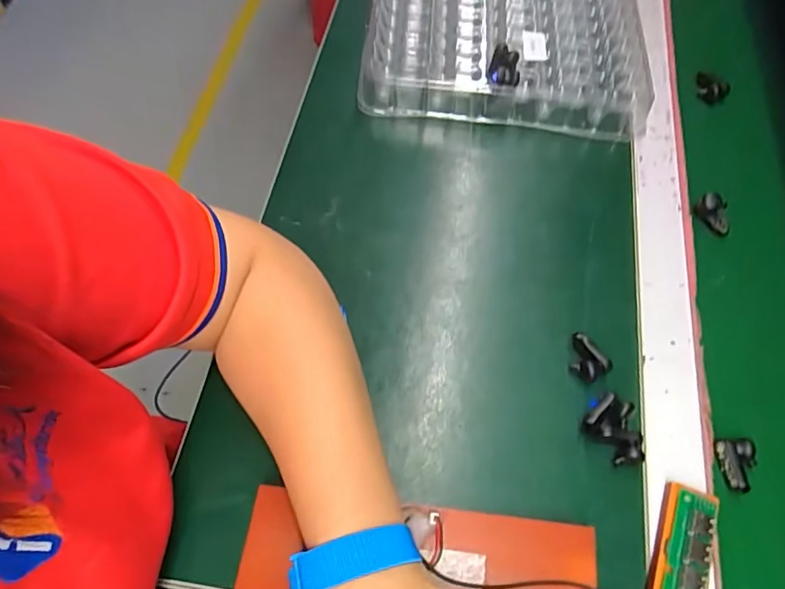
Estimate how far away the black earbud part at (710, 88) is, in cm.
50.3
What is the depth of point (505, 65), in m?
0.449
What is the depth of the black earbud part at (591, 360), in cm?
36.5
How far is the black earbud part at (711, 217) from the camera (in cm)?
42.6
